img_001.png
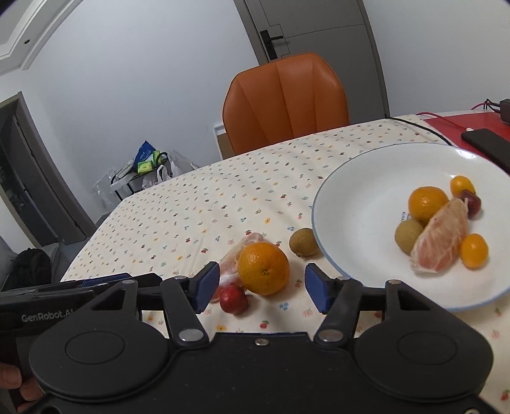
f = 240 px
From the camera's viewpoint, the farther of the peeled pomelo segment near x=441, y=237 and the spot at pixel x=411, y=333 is the peeled pomelo segment near x=441, y=237.
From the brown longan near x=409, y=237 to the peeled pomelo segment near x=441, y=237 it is 2.8 centimetres.
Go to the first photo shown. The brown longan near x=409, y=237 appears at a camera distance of 15.7 centimetres.
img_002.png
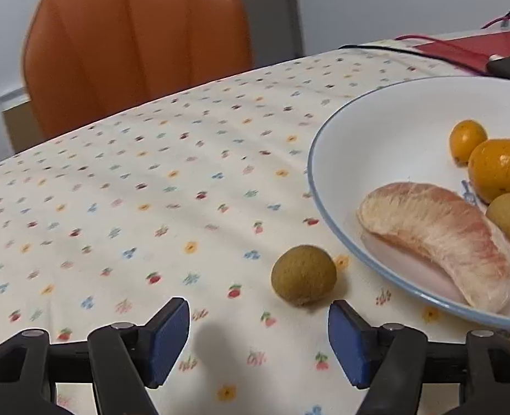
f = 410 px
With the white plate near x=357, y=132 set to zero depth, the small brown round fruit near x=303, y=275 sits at -6.3 centimetres.
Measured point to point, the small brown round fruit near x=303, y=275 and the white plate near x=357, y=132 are 10.3 centimetres apart.
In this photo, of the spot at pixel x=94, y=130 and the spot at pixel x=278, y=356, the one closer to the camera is the spot at pixel x=278, y=356.
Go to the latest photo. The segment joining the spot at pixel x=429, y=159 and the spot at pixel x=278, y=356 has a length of 15.3 centimetres.
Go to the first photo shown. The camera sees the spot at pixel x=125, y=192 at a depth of 211.2 centimetres.
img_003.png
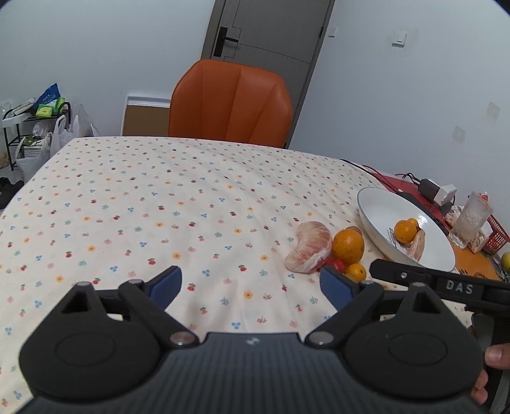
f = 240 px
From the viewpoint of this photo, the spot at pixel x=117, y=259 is 19.8 centimetres away.
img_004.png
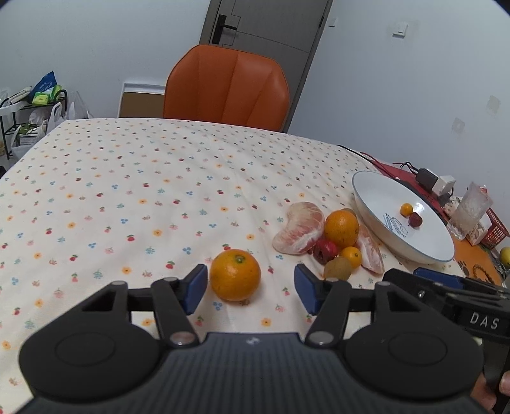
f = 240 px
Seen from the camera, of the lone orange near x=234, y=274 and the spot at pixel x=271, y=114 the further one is the spot at pixel x=271, y=114.
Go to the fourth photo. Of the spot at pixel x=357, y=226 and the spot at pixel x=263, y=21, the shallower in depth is the spot at pixel x=357, y=226.
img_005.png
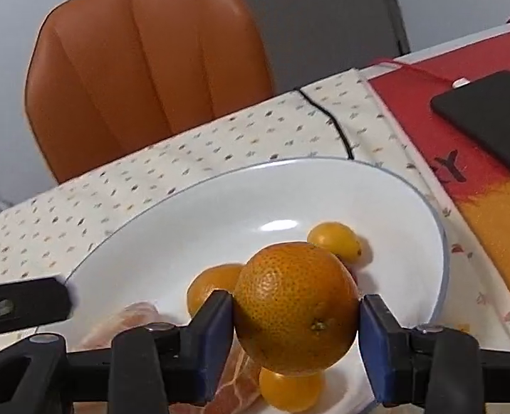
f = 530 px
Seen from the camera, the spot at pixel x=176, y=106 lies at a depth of 100.3 centimetres.
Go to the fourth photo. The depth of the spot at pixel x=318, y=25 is 140.8 centimetres.
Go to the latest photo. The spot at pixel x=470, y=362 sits 8.1 centimetres from the camera.
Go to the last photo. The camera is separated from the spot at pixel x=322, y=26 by 184.2 centimetres.
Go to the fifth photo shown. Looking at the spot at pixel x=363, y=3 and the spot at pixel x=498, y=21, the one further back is the spot at pixel x=363, y=3.
